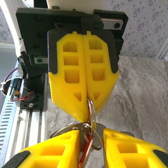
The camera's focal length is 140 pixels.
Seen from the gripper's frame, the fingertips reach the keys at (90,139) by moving 0.1 cm to the left, 0.1 cm down and 0.2 cm back.
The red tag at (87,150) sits 1.0 cm from the gripper's fingertips.
